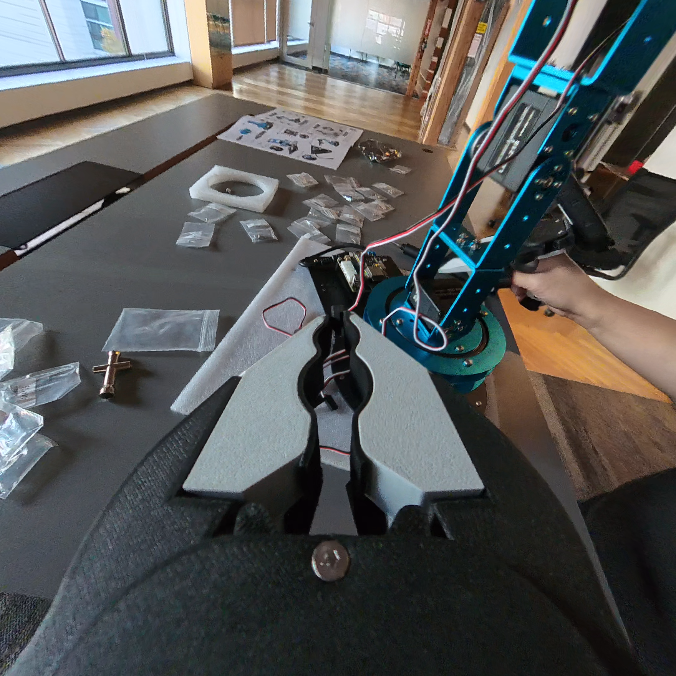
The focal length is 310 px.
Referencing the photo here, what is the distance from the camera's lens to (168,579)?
0.156 ft

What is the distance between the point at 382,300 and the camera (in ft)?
0.88

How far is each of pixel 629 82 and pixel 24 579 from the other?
0.38m

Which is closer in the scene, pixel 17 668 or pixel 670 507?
pixel 17 668

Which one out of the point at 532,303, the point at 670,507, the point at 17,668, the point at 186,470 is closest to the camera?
the point at 17,668

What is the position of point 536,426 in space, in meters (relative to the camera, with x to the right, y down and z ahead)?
(0.198, 0.088, 0.303)

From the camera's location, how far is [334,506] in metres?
0.22

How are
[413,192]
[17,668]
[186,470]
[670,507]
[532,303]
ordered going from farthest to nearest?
[413,192]
[532,303]
[670,507]
[186,470]
[17,668]

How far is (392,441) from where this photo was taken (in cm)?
7.4

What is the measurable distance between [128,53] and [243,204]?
601.2 cm

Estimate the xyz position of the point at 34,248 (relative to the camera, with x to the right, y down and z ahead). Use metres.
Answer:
(-0.352, -0.104, 0.367)

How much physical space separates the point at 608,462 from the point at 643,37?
203.2cm

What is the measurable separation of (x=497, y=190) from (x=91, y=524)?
3.17 metres

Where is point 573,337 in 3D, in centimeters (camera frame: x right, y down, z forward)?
(173.8, 0.3, 225.3)

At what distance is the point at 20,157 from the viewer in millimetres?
2611

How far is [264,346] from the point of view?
1.016ft

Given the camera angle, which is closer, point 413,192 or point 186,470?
point 186,470

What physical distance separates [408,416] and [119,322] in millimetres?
323

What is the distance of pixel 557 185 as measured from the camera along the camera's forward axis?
0.525 ft

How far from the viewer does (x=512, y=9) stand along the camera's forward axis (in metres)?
4.67

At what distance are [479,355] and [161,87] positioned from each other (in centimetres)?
650.5

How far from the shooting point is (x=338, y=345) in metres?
0.32

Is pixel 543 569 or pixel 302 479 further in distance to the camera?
pixel 302 479
